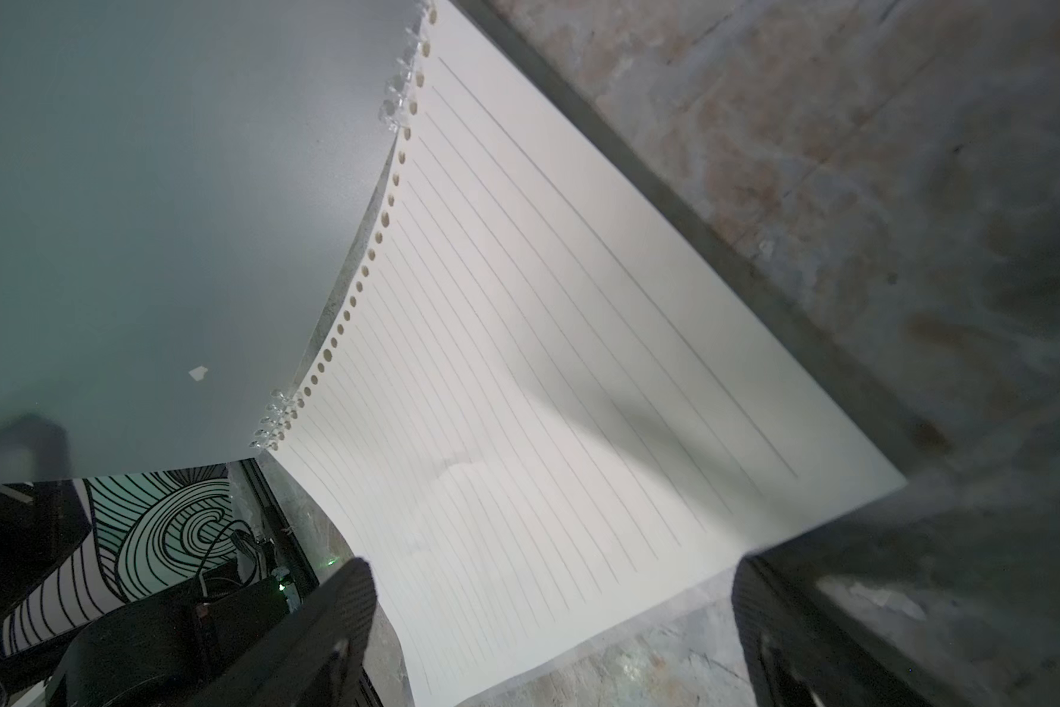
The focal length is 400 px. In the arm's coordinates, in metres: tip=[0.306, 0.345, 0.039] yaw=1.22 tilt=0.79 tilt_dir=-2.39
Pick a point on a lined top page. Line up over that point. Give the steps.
Lined top page: pixel (581, 402)
Going straight down, the gripper lands at: (614, 526)
Gap right in the picture ≈ -0.010 m
Gap up in the picture ≈ 0.034 m
Picture right, in the arm's axes = (cos(yaw), sin(yaw)) = (cos(1.22), sin(1.22)) = (0.344, 0.939)
Picture up, in the arm's axes = (-sin(yaw), cos(yaw)) = (-0.939, 0.344)
Move = gap right * picture right + gap up * picture up = -0.010 * (0.344, 0.939) + 0.034 * (-0.939, 0.344) = (-0.035, 0.002) m
Target = tip + move = (0.306, 0.345) + (-0.035, 0.002) = (0.271, 0.347) m
Distance to move = sqrt((-0.035)^2 + 0.002^2) = 0.035 m
Lined up to begin with (within 0.02 m)? 0.035 >= 0.02, so no
